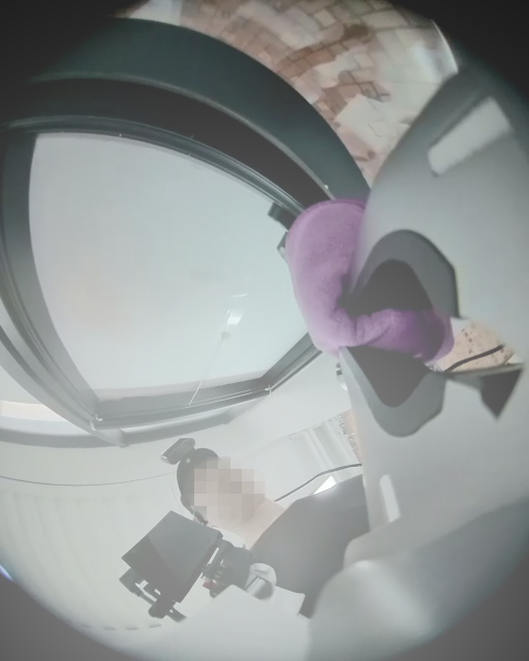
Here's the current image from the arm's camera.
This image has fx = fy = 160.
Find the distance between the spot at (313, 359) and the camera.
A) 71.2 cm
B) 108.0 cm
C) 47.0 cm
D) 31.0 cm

A

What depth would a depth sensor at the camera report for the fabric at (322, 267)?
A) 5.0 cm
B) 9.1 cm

B

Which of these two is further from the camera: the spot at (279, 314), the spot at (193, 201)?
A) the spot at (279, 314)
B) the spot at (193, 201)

A

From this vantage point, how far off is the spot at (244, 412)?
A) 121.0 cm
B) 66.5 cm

A

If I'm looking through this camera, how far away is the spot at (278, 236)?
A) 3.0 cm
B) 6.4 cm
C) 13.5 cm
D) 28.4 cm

D

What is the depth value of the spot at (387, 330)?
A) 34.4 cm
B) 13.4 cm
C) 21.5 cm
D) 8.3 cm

D

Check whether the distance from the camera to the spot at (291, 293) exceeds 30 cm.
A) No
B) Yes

B

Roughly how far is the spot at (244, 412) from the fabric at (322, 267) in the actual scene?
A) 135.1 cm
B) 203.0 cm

A

